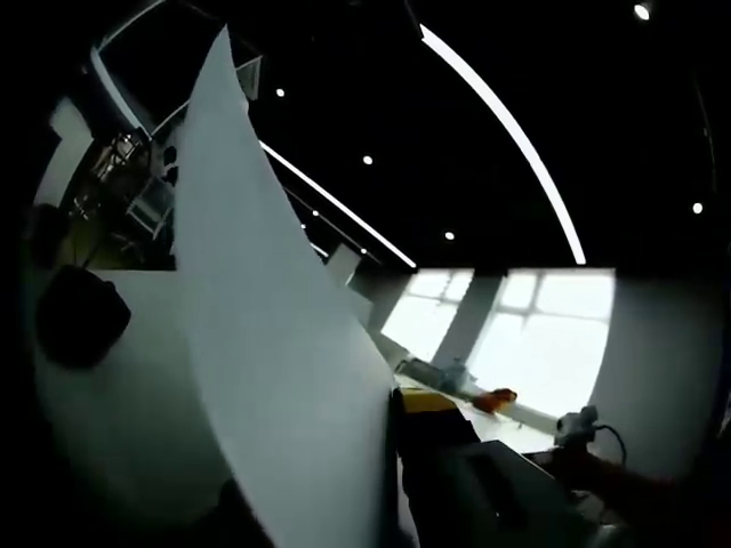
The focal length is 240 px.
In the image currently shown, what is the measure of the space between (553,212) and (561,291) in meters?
0.97

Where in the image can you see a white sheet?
(274, 330)

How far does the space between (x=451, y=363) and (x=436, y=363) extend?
82.0cm

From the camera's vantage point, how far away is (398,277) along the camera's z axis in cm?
589.5

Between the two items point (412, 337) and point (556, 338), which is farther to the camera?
point (412, 337)

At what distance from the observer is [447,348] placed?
11.048 feet

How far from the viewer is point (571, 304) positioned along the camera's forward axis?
218.9 centimetres

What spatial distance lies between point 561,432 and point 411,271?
532.8cm

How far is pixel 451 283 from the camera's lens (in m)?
4.27

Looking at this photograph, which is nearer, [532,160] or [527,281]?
[532,160]

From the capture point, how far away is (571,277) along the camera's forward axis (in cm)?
236.0

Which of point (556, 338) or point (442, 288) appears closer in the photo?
point (556, 338)

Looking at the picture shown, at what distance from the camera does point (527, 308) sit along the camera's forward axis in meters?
2.73

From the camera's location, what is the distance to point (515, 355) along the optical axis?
2.47 metres

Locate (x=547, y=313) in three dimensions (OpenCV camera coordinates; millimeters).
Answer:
(1946, 464, 2422)

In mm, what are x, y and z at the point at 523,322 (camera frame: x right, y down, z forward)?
(1728, 599, 2654)

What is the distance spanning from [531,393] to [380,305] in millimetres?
4085

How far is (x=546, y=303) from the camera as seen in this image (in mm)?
2518
